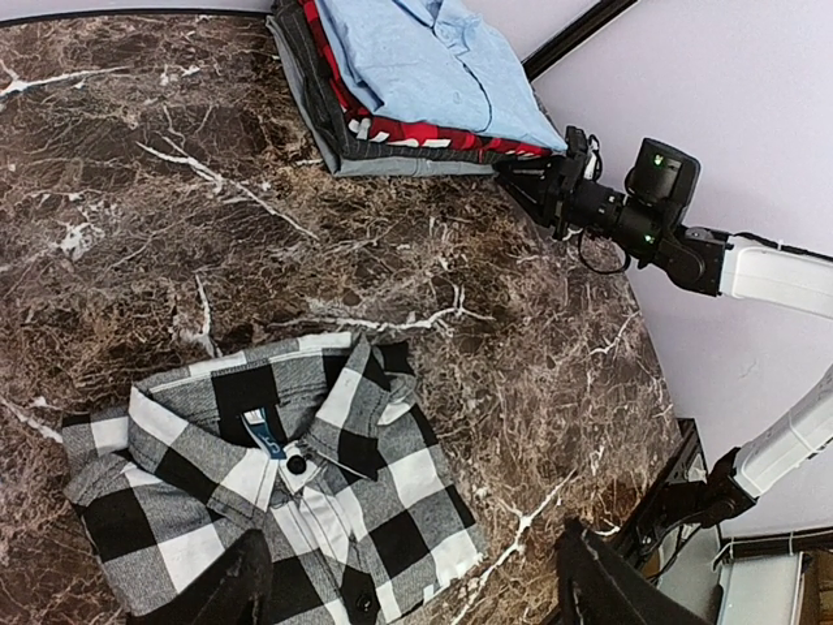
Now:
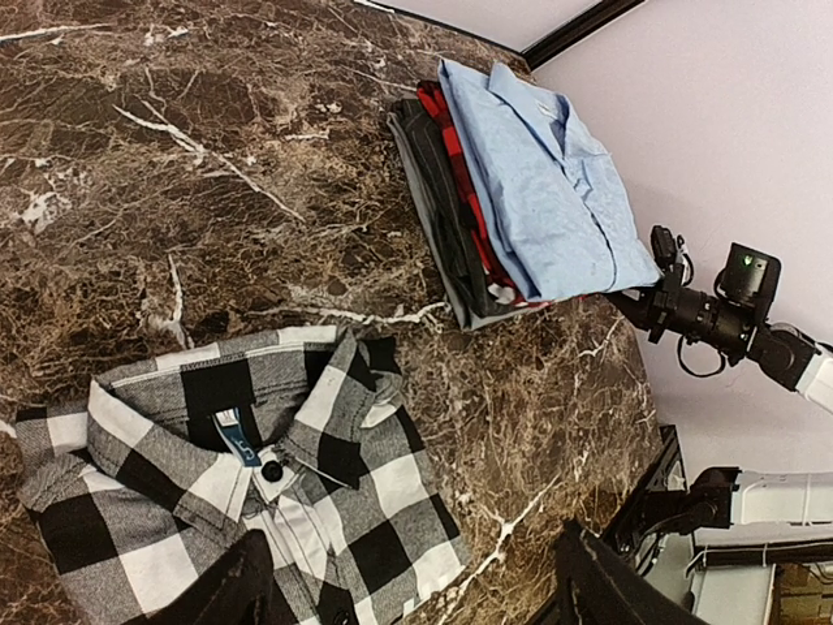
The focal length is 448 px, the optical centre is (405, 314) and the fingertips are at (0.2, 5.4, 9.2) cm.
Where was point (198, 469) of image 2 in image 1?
[229, 463]
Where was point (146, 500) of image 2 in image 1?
[182, 493]
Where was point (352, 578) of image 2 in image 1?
[373, 563]
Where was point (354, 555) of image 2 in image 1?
[375, 541]
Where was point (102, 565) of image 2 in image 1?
[142, 553]
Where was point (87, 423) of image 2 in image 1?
[128, 426]
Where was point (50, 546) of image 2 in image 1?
[94, 537]
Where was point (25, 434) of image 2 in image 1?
[71, 437]
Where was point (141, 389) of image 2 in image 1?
[176, 394]
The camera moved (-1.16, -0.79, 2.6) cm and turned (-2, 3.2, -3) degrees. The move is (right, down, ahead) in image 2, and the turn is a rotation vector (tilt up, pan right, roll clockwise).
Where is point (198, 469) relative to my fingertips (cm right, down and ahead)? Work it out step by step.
In image 1: (229, 463)
Lens distortion: too large to triangulate
Estimated depth: about 20.0 cm
Right of the camera: about -10.4 cm
Down from the camera: about 7.8 cm
Offset = (right, down, depth) - fingertips = (-10.4, 7.8, 20.0) - (0.2, 5.4, 9.2) = (-10.6, 2.4, 10.8) cm
If I closed now, would that point be between the fingertips? no
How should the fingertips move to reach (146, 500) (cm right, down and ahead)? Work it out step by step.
In image 1: (182, 493)
Lens distortion: too large to triangulate
Estimated depth: about 19.1 cm
Right of the camera: about -13.4 cm
Down from the camera: about 9.7 cm
Offset = (right, down, depth) - fingertips = (-13.4, 9.7, 19.1) - (0.2, 5.4, 9.2) = (-13.6, 4.3, 9.9) cm
If I closed now, would that point be between the fingertips? no
